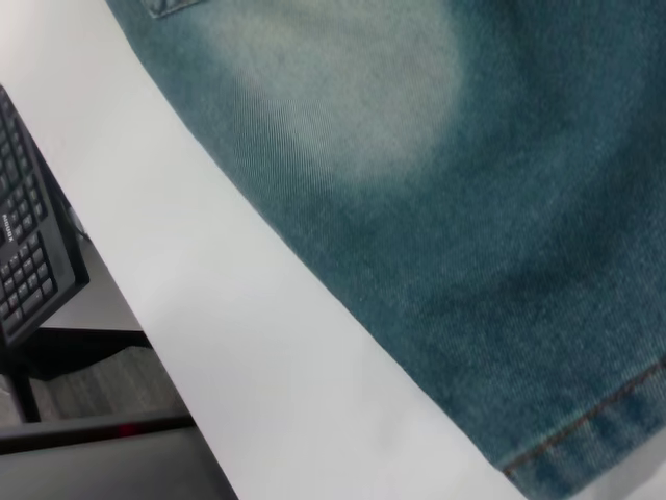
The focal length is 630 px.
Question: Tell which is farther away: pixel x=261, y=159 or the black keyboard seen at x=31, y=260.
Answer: black keyboard seen at x=31, y=260

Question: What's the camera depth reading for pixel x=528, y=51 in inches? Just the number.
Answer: 8.3

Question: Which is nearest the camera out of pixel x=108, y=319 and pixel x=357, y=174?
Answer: pixel x=357, y=174

